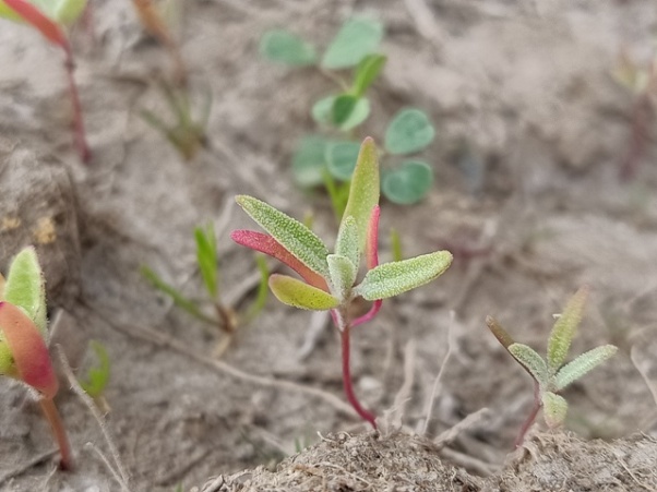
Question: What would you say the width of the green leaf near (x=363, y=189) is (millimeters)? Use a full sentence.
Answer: From the image, the width of the green leaf near (x=363, y=189) is estimated at 4 millimeters.

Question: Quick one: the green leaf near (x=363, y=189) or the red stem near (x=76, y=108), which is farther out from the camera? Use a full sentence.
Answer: Comparing the red stem near (x=76, y=108) with the green leaf near (x=363, y=189), the object at greater depth is the red stem.

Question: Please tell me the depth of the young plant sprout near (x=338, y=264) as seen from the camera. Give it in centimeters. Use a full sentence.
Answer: The z-distance from the camera to the young plant sprout near (x=338, y=264) is 13 centimeters.

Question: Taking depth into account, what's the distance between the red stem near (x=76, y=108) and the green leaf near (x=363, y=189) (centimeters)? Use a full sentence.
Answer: The estimated distance from the green leaf near (x=363, y=189) to the red stem near (x=76, y=108) is 6 centimeters.

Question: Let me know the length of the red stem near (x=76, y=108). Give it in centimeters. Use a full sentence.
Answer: The estimate for the length of the red stem near (x=76, y=108) is 2 centimeters.

